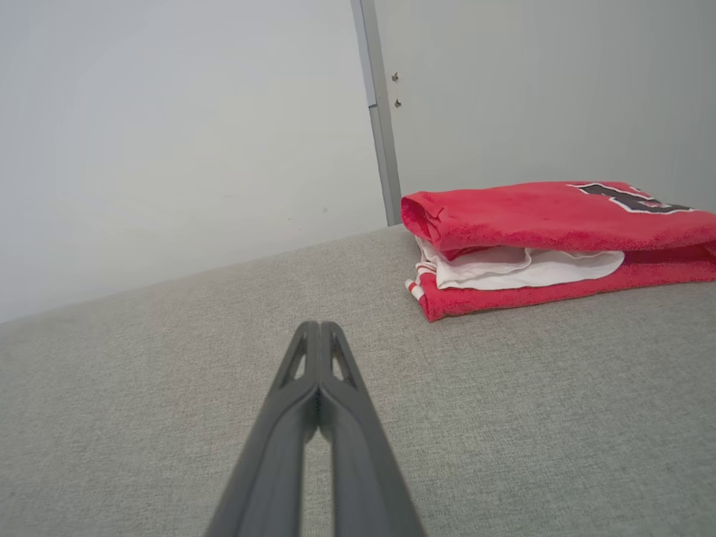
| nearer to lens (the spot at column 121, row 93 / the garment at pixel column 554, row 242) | garment at pixel column 554, row 242 |
